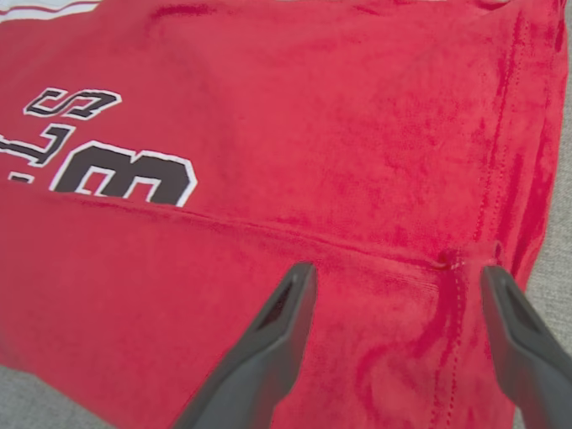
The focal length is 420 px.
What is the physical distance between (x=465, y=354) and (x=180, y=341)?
10.3 cm

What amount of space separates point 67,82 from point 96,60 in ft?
0.071

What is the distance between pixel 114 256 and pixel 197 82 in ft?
0.339

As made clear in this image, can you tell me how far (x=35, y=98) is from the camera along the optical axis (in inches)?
11.44

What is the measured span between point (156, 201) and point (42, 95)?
0.142 meters

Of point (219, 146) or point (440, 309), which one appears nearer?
point (440, 309)

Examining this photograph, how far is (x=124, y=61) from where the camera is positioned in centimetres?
28.0

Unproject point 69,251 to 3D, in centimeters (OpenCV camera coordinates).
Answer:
(-9.2, 1.6, 20.2)

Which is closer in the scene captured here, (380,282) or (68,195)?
(380,282)

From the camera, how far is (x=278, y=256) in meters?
0.162

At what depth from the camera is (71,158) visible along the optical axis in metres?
0.243

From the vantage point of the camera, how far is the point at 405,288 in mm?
137

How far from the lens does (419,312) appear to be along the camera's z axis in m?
0.132

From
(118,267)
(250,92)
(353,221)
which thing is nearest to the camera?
(353,221)

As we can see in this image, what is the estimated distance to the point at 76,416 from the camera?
17.1 centimetres

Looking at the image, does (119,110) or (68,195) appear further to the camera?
(119,110)

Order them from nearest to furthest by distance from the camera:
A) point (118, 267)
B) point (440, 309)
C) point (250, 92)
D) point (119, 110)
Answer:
1. point (440, 309)
2. point (118, 267)
3. point (250, 92)
4. point (119, 110)

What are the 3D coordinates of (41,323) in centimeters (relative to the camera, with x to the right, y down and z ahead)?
(-9.8, 4.5, 19.0)

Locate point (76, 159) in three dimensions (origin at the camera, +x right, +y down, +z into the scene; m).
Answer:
(-0.105, -0.028, 0.241)

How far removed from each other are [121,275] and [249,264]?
0.056m

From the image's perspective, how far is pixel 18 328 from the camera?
0.635 feet

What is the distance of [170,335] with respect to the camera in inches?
6.50

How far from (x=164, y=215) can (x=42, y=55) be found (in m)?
0.199
